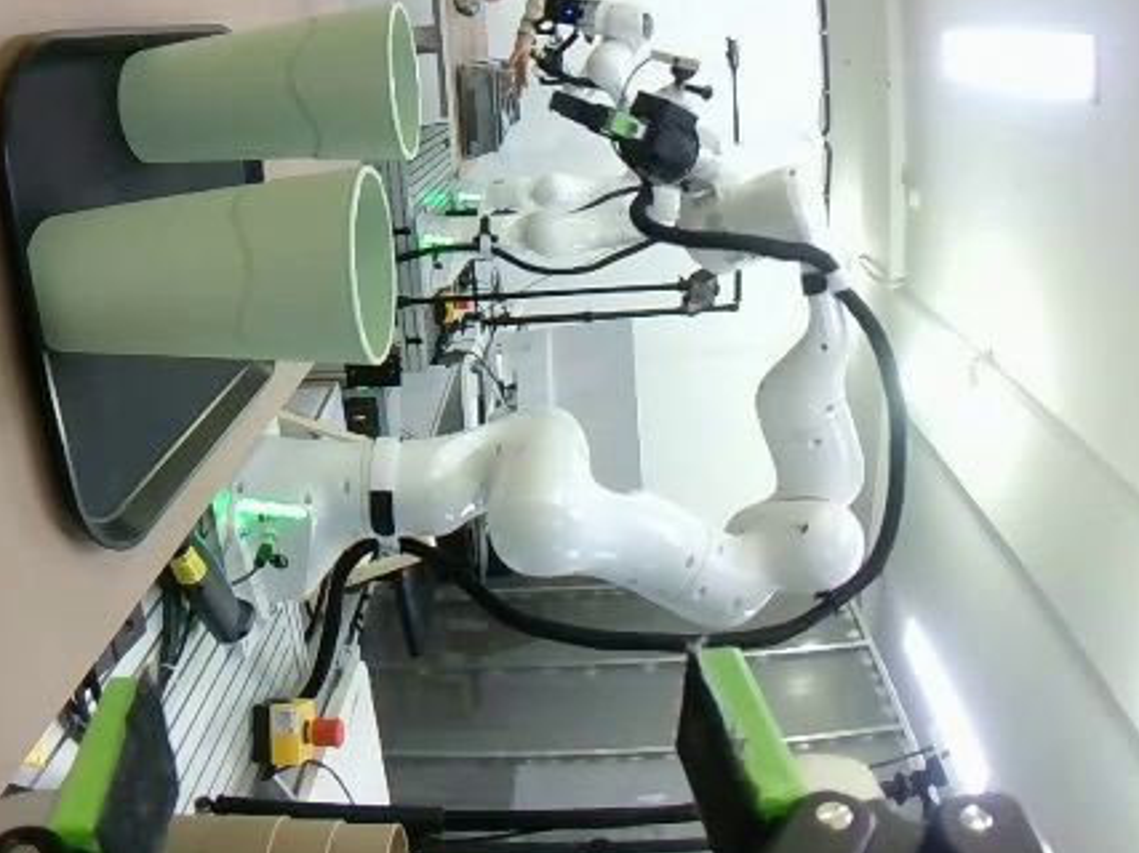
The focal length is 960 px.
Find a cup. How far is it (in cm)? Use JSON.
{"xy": [270, 267], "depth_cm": 37.9}
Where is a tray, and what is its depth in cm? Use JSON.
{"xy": [134, 425], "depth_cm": 51.5}
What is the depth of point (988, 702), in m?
3.036
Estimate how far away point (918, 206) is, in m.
3.684
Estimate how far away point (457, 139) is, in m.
2.562
